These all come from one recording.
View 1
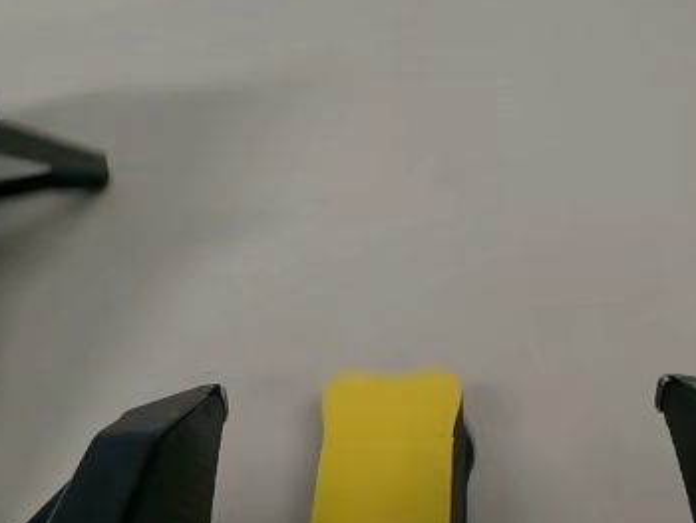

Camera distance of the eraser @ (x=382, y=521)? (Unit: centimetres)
16.2

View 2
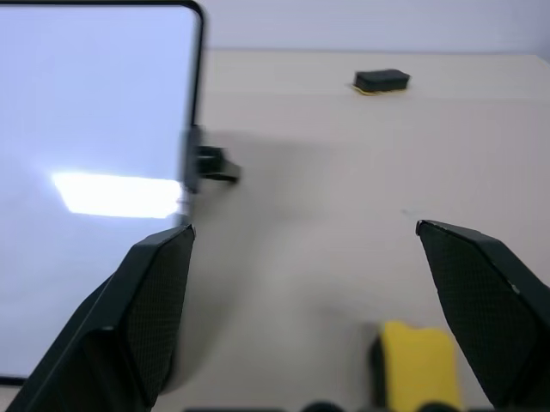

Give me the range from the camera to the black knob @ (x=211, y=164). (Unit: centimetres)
18.0

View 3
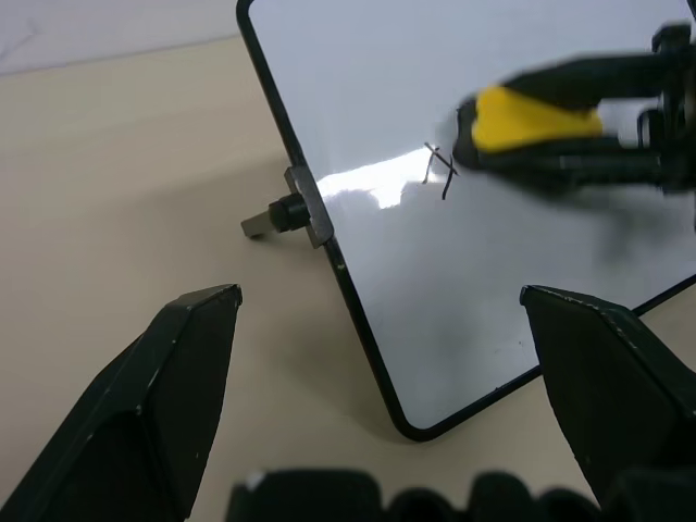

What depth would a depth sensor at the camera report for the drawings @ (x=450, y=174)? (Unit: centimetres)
19.1

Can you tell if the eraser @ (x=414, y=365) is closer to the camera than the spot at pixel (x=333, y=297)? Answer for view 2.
Yep

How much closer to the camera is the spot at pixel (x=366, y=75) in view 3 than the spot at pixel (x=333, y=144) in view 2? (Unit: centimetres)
14.3

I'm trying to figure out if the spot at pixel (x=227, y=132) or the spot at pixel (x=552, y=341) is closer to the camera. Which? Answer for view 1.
spot at pixel (x=552, y=341)

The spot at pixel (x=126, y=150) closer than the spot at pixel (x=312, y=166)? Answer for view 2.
Yep

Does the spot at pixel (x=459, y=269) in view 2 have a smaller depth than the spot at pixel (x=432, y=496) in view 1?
Yep

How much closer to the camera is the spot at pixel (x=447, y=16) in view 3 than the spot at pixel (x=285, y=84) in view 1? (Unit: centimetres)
13.2

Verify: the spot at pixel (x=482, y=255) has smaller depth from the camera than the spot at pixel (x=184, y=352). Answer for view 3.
Nope

